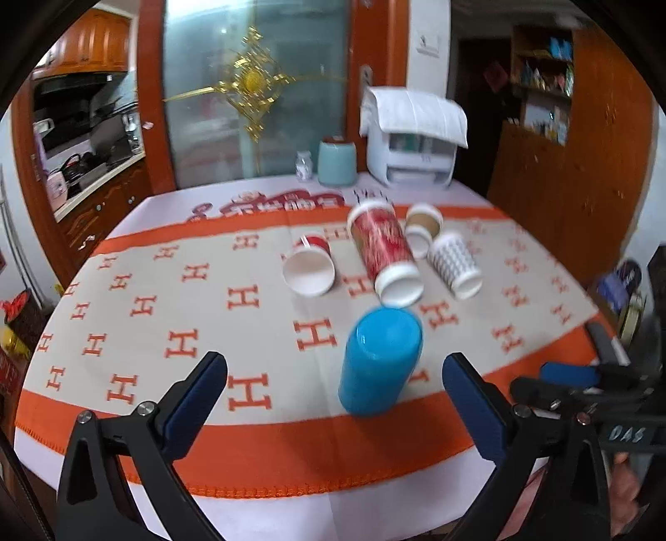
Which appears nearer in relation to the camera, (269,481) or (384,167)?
(269,481)

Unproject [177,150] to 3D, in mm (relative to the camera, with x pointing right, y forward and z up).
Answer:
(-491, 633, 423)

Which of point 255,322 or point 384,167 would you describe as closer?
point 255,322

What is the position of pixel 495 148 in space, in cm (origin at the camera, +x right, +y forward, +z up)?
(150.9, 175.8, 122.4)

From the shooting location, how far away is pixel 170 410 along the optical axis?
0.216 ft

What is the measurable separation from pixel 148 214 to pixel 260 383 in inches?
24.18

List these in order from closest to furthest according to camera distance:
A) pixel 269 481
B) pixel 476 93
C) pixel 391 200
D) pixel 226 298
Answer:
pixel 269 481, pixel 226 298, pixel 391 200, pixel 476 93

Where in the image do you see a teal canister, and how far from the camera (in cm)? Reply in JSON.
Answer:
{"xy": [337, 161], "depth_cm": 60.8}

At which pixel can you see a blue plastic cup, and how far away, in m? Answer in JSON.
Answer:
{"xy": [380, 361], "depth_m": 0.165}

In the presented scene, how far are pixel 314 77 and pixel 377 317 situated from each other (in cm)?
75.4

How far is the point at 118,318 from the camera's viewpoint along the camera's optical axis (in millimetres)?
287

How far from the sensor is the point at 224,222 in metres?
0.50

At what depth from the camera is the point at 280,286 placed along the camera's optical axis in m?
0.35

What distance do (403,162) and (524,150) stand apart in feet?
5.36

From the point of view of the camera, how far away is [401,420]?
0.697 ft

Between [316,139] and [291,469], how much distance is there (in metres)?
0.82

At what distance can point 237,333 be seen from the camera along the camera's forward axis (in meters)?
0.29

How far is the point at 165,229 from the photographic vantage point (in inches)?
19.08

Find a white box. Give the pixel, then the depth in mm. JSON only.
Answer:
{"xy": [410, 160], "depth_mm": 605}

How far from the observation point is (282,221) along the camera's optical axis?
19.55 inches
